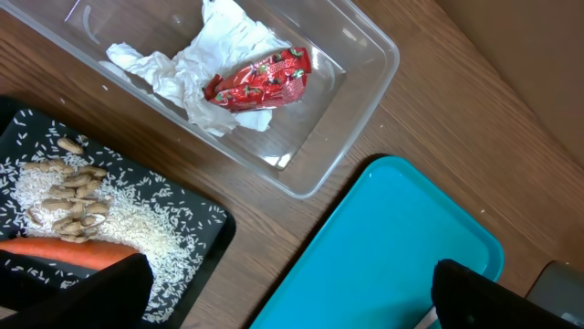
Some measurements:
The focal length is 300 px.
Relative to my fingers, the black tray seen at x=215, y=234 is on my left.
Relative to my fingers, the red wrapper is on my left.
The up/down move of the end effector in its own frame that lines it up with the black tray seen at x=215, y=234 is 17 cm down.
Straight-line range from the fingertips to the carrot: 32 cm.
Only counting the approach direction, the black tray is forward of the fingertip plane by 22 cm.
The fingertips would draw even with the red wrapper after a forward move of 24 cm.
